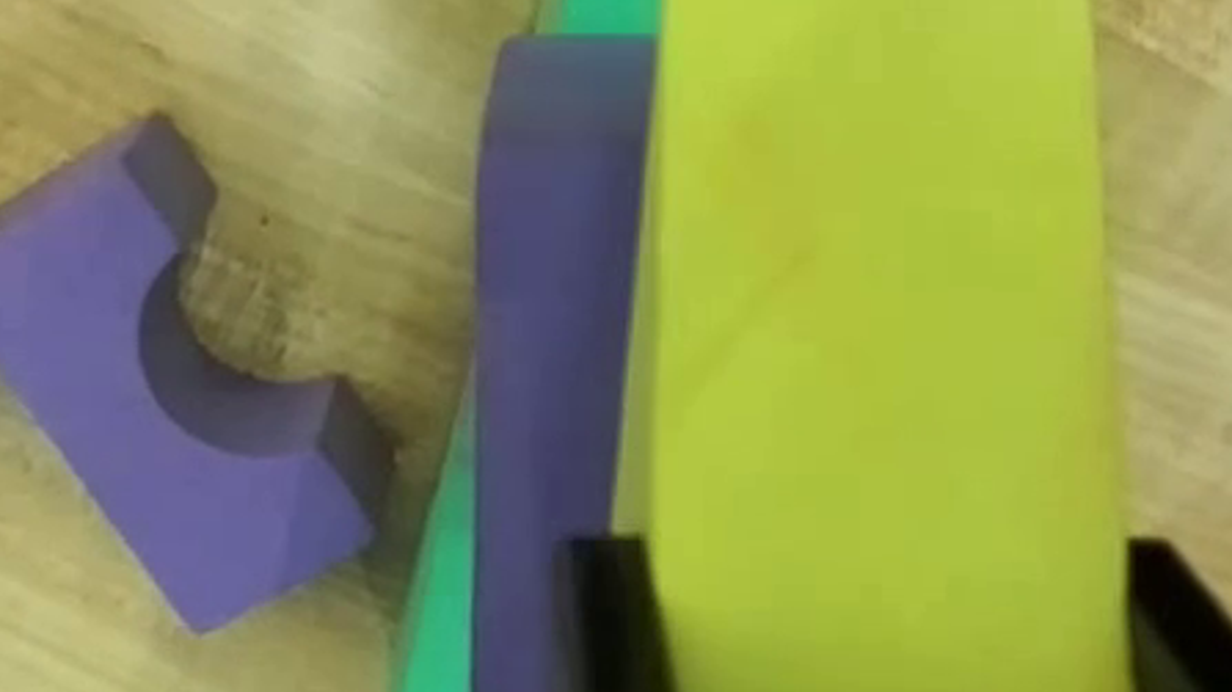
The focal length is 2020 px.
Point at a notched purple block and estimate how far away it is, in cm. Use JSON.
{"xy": [232, 461], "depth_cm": 33.0}
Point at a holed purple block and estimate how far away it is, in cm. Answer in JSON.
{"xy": [574, 84], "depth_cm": 23.0}
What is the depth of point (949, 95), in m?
0.172
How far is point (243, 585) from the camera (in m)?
0.338
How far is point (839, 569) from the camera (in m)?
0.155
